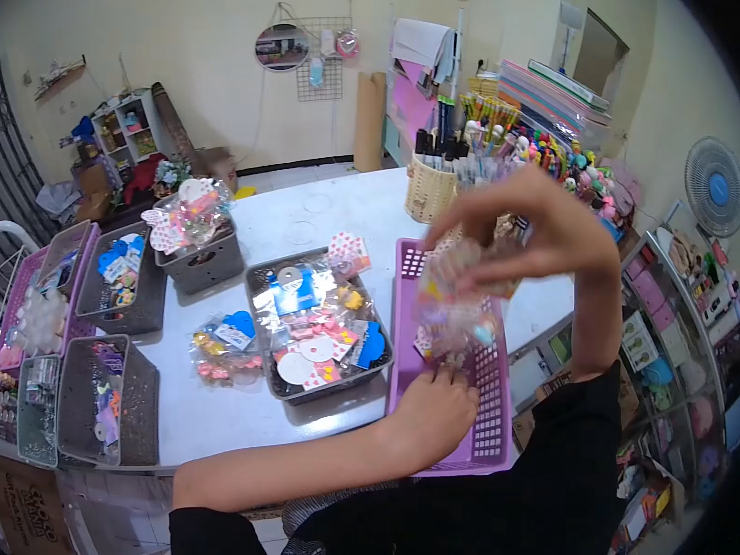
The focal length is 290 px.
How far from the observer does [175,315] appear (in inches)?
11.91

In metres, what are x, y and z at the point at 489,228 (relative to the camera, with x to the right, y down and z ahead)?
(0.075, -0.030, 0.165)

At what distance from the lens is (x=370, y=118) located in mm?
2057

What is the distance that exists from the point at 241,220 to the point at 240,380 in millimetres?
257

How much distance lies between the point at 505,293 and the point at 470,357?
153 millimetres

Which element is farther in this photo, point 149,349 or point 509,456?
point 149,349

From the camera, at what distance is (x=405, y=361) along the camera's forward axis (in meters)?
0.316

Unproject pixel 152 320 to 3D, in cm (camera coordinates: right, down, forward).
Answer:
(-25.6, 5.4, 26.3)

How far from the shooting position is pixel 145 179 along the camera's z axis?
4.802 ft

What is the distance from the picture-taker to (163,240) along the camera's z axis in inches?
10.56

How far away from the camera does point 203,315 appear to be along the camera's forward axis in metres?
0.305

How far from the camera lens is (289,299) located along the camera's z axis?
0.855 ft

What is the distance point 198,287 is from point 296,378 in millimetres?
202

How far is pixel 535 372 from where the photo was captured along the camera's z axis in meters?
1.384

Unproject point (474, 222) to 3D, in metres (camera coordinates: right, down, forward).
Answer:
(0.064, -0.033, 0.164)

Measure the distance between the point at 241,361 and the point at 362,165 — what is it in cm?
230.6

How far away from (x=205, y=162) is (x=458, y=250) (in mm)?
2285

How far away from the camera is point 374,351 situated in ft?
0.792

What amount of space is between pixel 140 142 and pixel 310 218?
2111mm

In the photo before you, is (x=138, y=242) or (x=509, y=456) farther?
(x=138, y=242)
